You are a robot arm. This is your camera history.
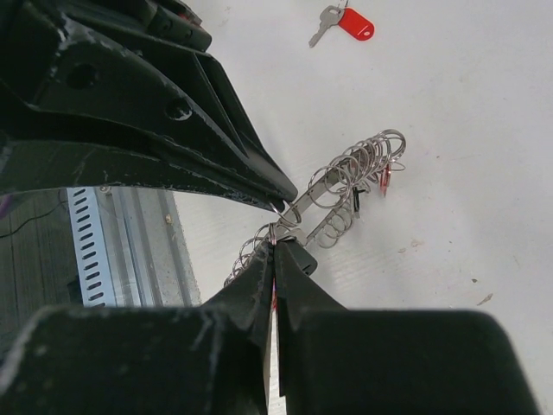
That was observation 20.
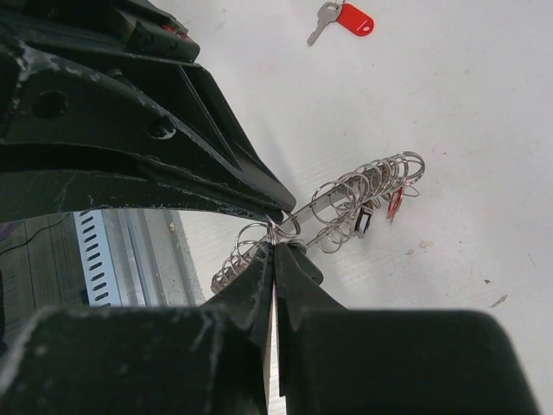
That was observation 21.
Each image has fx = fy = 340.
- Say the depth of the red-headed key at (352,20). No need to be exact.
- Around 0.34 m.
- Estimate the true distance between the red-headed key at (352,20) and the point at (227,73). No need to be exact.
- Around 0.14 m.
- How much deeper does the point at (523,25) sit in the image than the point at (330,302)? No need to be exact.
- Around 0.21 m.
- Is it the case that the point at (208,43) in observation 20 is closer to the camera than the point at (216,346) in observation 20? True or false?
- False.
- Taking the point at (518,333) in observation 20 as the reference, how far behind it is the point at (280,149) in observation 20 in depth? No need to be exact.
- Around 0.08 m.
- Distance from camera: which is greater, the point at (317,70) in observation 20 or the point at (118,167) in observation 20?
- The point at (317,70) in observation 20.
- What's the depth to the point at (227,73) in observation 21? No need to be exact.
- Around 0.37 m.
